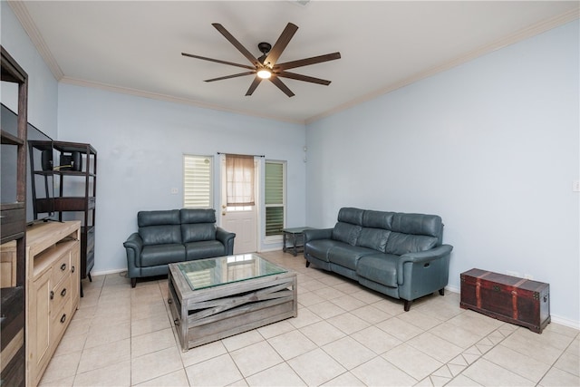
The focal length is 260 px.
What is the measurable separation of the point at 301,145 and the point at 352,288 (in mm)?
3529

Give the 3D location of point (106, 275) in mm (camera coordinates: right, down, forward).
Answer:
(-2789, 1239, 3947)

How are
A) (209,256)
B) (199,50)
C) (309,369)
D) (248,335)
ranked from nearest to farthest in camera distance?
(309,369) < (248,335) < (199,50) < (209,256)

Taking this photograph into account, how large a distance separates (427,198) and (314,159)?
2670 mm

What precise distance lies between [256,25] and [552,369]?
3.73 meters

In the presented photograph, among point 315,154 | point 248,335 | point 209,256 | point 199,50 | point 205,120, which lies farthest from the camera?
point 315,154

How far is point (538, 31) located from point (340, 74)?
208cm

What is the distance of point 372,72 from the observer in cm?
362

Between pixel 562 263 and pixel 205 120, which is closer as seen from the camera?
pixel 562 263

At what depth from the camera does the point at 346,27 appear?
8.61ft

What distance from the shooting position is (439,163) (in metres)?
3.46

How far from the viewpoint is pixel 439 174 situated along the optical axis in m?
3.45

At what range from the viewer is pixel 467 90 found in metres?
3.17

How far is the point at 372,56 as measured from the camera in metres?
3.18

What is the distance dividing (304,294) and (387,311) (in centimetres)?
97

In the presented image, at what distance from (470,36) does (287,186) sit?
392 cm

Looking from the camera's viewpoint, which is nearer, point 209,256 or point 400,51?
point 400,51

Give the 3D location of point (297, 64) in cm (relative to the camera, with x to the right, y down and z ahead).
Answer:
(8, -127, 257)

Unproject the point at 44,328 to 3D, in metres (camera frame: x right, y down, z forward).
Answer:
(-1.68, 0.92, 1.78)

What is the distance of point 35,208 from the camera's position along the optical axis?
2.58 meters

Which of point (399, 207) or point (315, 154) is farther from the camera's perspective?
point (315, 154)

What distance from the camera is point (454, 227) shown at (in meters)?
3.29

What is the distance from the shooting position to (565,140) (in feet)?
8.09
